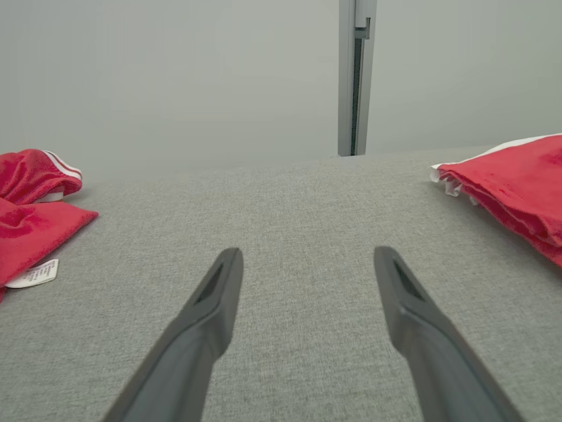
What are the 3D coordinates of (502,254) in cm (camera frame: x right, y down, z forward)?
(15.8, 3.0, 21.5)

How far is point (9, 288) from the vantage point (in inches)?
9.65

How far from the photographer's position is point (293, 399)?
0.151 metres

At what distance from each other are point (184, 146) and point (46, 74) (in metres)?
0.269

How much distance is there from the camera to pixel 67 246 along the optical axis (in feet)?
0.934

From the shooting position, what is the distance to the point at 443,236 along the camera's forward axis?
0.237m

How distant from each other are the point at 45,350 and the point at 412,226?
25.9cm

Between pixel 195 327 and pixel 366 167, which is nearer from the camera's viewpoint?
pixel 195 327

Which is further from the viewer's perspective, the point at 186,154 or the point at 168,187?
the point at 186,154

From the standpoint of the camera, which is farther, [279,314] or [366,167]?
[366,167]

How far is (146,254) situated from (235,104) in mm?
493

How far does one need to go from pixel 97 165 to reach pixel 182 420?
791 millimetres

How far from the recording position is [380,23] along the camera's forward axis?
606mm

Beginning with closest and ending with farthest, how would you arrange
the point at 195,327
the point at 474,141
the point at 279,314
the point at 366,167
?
1. the point at 195,327
2. the point at 279,314
3. the point at 366,167
4. the point at 474,141

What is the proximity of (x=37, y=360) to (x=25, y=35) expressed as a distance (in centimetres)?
65.3

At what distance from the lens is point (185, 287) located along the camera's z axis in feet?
0.732

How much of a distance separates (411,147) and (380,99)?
0.134 metres

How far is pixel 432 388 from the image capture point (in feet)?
0.192

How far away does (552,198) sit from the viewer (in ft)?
0.655

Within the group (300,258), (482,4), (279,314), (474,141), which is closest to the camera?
(279,314)

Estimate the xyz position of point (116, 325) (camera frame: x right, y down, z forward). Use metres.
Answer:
(-0.099, 0.069, 0.203)

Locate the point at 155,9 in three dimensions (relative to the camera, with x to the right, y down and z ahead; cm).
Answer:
(-21.5, -34.7, 60.0)

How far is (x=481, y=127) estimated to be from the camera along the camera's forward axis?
69.7 cm
